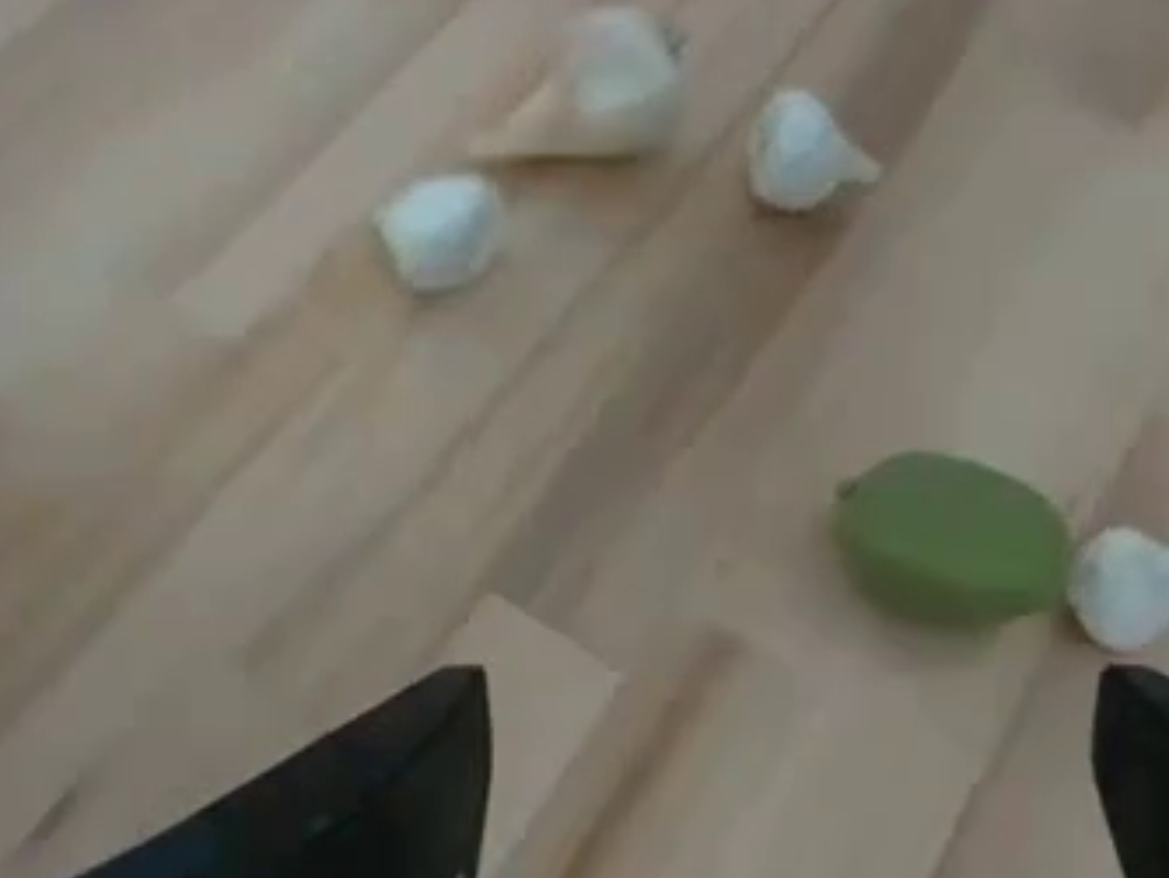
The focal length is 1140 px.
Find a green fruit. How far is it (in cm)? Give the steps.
Position in the image: (953, 536)
Edge pixels: (838, 538), (1069, 538)
Size in pixels = 1069 - 838 = 231 px
True size ≈ 5.8 cm
Depth = focal length · true size / size in pixels = 1140 · 5.8 / 231 = 28.6 cm
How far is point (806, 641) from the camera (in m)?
0.304
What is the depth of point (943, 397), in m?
0.341
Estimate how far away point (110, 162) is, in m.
0.320
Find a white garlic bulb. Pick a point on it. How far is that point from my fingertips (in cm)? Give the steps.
Where the fingertips would meet: pixel (805, 727), depth ≈ 11.0 cm
White garlic bulb: pixel (806, 162), depth ≈ 33.5 cm
Ahead = object depth - fingertip depth = 33.5 - 11.0 = 22.5 cm
Right of the fingertips ≈ 2.1 cm
Down from the fingertips ≈ -12.7 cm
Straight-line distance = √(ahead² + right² + down²) = √(22.5² + 2.1² + (-12.7)²) = 25.9 cm
